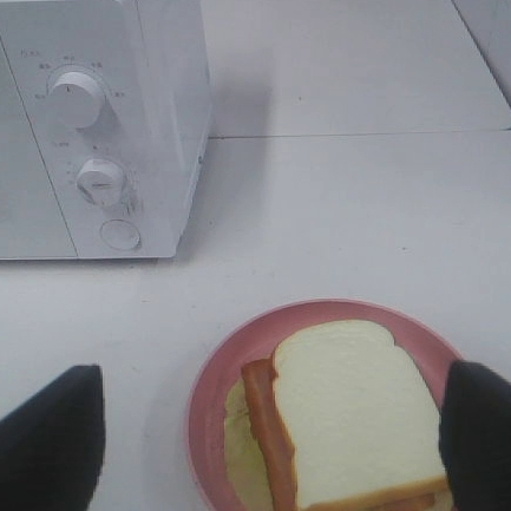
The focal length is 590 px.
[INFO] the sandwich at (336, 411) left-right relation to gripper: Right
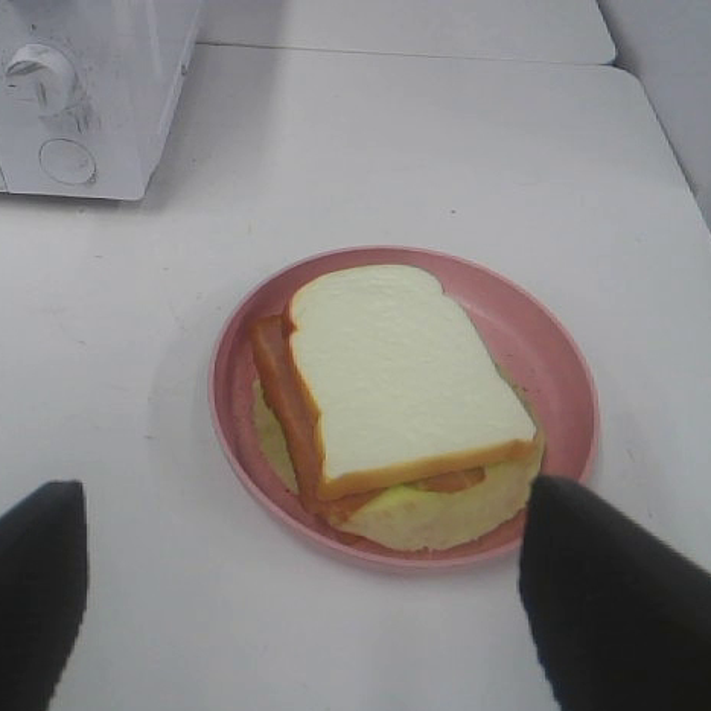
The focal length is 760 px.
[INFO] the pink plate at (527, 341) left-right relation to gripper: Right
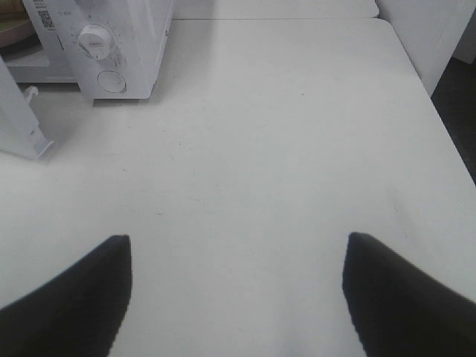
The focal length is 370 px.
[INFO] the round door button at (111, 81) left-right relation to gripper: Left
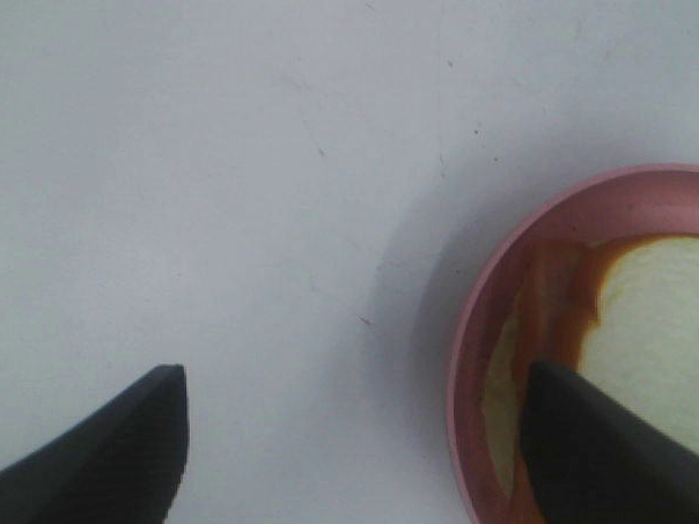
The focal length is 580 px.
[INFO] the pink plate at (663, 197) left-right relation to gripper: Right
